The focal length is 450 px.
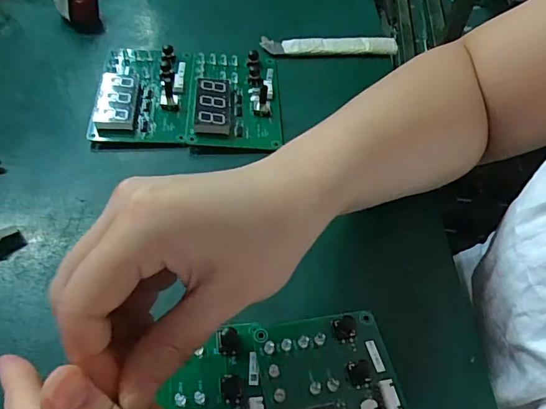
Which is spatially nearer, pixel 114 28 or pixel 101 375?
pixel 101 375

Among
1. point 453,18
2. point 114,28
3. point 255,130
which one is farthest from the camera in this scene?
point 453,18

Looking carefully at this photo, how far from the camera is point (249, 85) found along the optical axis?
0.394m

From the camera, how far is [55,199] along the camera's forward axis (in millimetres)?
314

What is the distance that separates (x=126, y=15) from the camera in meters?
0.462

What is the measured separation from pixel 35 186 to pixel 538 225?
32.8 centimetres

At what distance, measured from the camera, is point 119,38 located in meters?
0.433

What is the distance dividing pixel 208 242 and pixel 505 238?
199mm

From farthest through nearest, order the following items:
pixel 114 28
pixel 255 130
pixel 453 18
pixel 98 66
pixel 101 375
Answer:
pixel 453 18
pixel 114 28
pixel 98 66
pixel 255 130
pixel 101 375

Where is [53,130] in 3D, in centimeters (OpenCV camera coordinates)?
(-17.6, -5.9, 35.6)

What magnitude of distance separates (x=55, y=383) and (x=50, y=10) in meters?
0.423

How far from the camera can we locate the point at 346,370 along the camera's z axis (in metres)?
0.251

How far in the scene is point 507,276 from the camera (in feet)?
0.857

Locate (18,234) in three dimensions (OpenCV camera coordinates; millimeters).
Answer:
(-167, 20, 293)

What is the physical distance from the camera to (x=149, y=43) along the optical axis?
0.432 m

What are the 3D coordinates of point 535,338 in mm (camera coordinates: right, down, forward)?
(139, 71, 236)

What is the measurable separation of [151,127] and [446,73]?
8.73 inches

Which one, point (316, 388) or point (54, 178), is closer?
point (316, 388)

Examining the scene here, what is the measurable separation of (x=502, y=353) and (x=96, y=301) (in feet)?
0.843

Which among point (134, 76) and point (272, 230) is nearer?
point (272, 230)

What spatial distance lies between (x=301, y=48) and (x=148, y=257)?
336 mm

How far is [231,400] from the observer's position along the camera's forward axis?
0.778 feet

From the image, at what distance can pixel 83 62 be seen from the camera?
40.6cm
